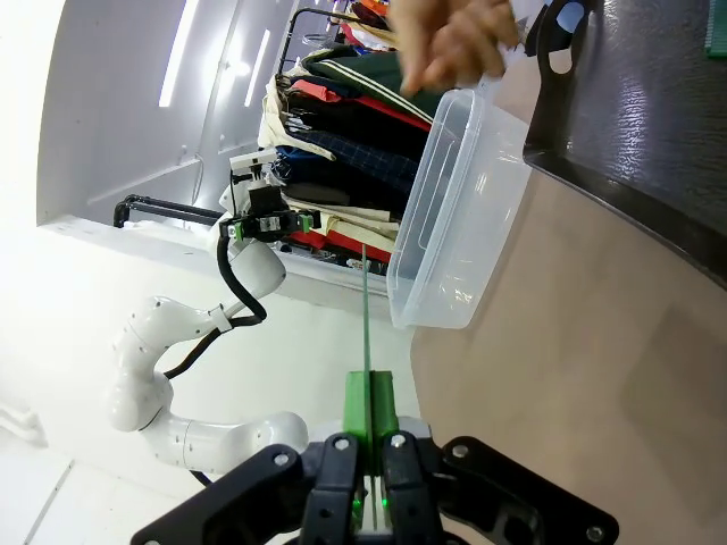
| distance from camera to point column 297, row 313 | 1.8 metres |
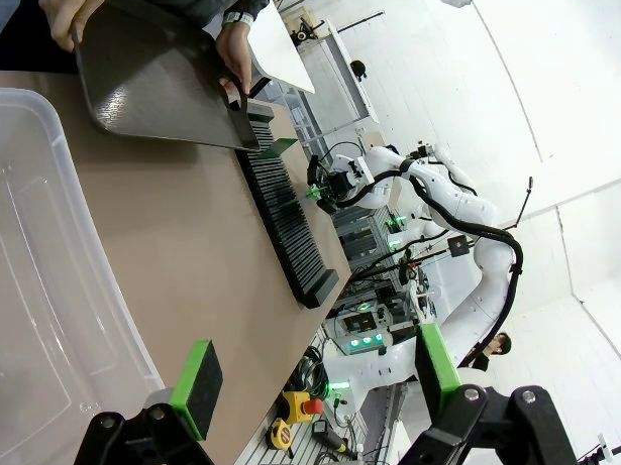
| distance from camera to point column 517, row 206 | 3.3 metres |
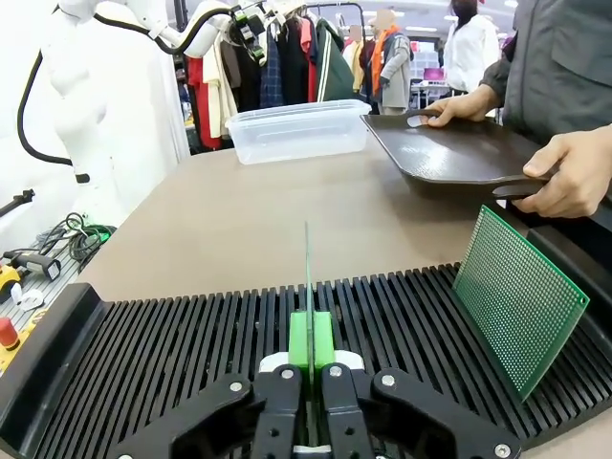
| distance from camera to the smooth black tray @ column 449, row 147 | 0.5 metres |
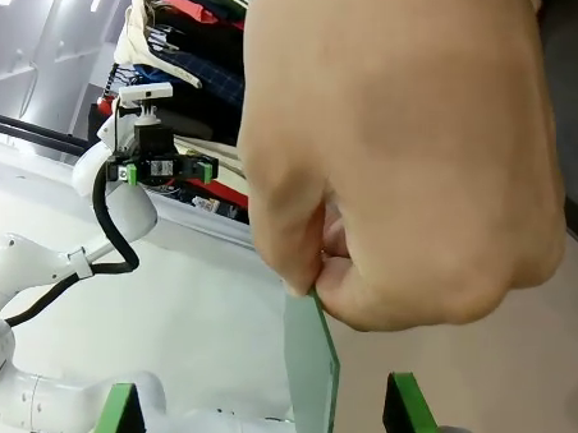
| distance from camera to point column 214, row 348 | 2.0 metres |
